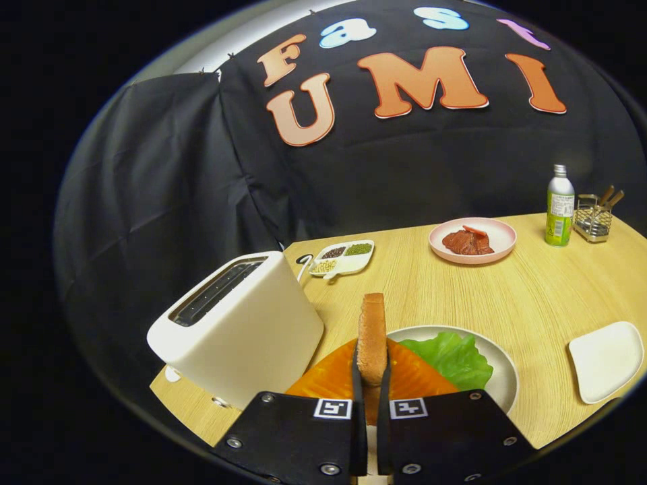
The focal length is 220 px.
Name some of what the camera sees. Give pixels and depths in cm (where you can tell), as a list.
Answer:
- plate [505,377]: 12.1 cm
- lettuce leaf [454,357]
- white tray [606,360]

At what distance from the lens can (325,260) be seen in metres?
0.572

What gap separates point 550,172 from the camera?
0.383 metres

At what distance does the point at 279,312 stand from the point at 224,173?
920 mm

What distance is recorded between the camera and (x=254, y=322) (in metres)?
0.204

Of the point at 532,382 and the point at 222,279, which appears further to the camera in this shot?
the point at 222,279

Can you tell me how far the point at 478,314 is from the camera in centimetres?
24.4

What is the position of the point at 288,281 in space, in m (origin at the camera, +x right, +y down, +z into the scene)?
(-0.044, 0.055, 0.267)

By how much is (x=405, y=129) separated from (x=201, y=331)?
0.758 m

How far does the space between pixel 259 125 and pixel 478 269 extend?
41.93 inches

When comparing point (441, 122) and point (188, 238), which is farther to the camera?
point (188, 238)

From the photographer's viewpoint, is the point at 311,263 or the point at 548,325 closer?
the point at 548,325

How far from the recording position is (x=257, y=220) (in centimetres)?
103.0

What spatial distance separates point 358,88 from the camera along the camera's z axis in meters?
0.580

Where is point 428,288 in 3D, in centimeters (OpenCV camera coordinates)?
(18.4, 9.5, 35.3)

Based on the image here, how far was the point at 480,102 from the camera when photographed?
40.6cm

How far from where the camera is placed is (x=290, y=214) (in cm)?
107.2

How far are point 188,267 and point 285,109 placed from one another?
83.3 cm
